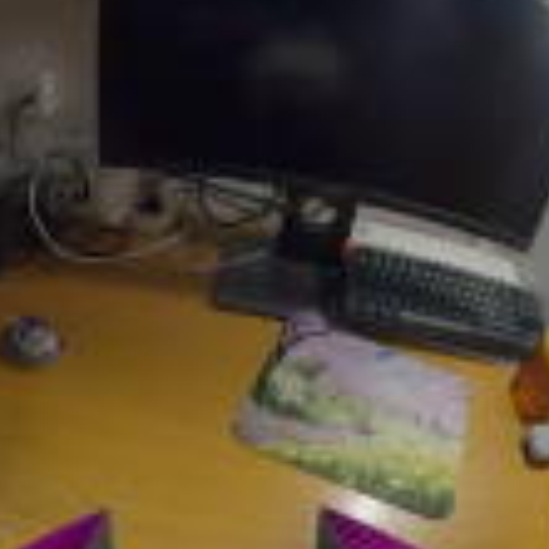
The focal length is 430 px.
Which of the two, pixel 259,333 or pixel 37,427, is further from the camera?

It would be pixel 259,333.

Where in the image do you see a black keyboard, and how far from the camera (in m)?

442,289, 0.603 metres

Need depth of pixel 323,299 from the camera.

Somewhere near 0.614 metres.

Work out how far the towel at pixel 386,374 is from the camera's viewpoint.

I don't see the towel anywhere in the frame.

